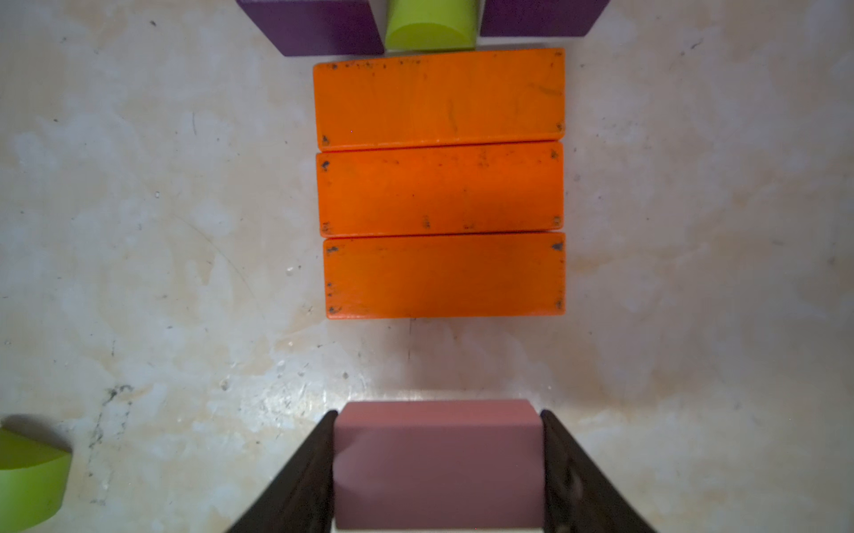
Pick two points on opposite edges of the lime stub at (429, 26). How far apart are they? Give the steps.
Physical span ≈ 3.4 cm
Edges: (387, 26), (477, 26)
Apparent span = 477 - 387 = 90 px
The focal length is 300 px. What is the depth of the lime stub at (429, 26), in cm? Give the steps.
Distance from the camera = focal length · physical span / apparent span = 300 · 3.4 / 90 = 11.3 cm
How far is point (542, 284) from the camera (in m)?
0.112
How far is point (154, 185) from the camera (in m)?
0.128
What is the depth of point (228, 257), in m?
0.129
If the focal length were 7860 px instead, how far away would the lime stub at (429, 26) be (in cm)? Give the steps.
Distance from the camera = focal length · physical span / apparent span = 7860 · 3.4 / 90 = 296.9 cm
